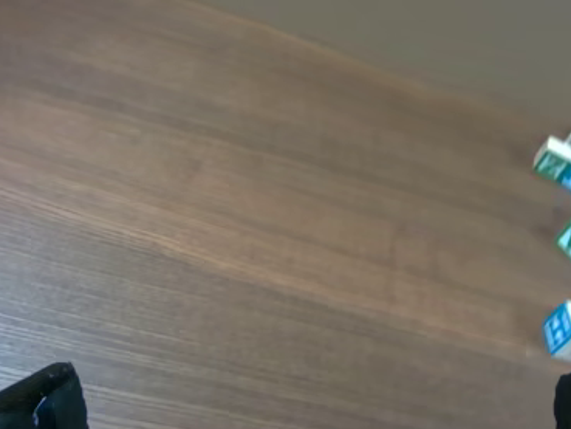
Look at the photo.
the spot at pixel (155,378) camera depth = 27.1 centimetres
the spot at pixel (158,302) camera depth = 30.4 centimetres
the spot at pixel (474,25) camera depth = 56.4 centimetres
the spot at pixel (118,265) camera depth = 31.6 centimetres
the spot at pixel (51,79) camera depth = 43.2 centimetres
